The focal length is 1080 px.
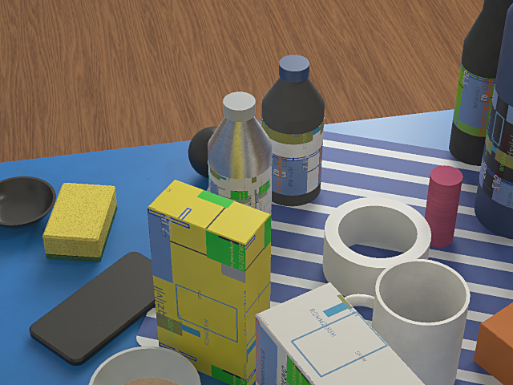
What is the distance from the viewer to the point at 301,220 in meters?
1.12

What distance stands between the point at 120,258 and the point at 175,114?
171.5 cm

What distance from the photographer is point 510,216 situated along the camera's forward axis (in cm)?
108.1

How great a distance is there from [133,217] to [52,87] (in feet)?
5.91

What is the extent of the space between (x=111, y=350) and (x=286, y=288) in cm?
18.0

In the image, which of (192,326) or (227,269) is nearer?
(227,269)

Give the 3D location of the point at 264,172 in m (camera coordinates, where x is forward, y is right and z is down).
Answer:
(1.023, 0.007, -0.019)

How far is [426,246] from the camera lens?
1.02m

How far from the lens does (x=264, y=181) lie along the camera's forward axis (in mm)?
1031

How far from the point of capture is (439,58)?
2.96 meters

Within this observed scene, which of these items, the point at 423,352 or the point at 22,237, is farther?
the point at 22,237

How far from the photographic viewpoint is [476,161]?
118.8 centimetres

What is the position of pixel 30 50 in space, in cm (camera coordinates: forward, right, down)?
(299.1, -62.6, -39.3)

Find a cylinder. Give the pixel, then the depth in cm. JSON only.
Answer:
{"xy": [442, 204], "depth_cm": 105.3}

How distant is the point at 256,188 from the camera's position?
102.7cm

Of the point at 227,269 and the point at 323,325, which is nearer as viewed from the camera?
the point at 323,325

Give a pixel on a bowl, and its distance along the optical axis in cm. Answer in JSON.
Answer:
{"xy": [25, 201], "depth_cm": 114.1}

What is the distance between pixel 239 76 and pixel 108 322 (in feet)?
6.38

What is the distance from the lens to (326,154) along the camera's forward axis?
1208 mm
